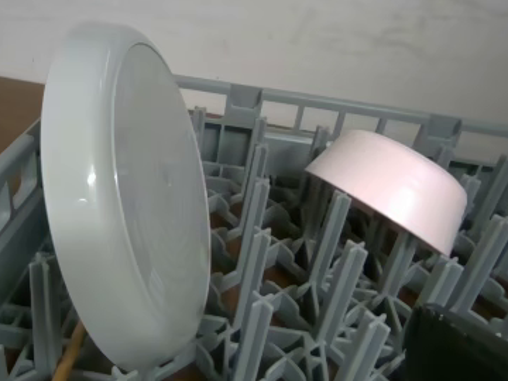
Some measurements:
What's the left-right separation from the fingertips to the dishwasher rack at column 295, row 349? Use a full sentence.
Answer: The left-right offset of the dishwasher rack at column 295, row 349 with respect to the end effector is 6.3 cm to the right.
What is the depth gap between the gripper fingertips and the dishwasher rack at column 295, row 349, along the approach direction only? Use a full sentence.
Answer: The forward distance from the fingertips along the approach axis to the dishwasher rack at column 295, row 349 is 13.6 cm.
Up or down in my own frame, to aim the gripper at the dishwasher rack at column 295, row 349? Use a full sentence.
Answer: In the gripper's frame, the vertical direction toward the dishwasher rack at column 295, row 349 is down.
